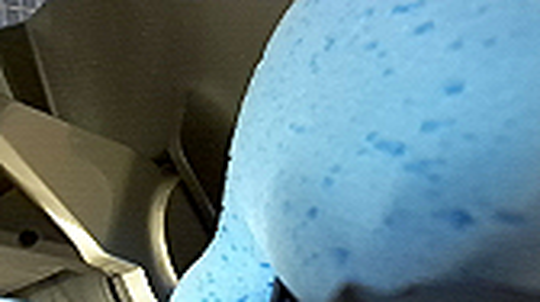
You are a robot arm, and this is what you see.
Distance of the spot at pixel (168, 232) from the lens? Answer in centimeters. 17.7 centimeters.
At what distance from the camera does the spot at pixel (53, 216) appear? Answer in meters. 0.144 meters.
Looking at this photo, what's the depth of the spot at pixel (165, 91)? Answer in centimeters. 26.8 centimeters.
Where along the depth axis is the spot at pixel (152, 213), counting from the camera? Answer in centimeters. 17.5 centimeters.
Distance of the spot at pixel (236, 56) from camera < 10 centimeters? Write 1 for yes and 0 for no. 0
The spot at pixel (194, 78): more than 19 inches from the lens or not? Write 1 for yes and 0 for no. 0
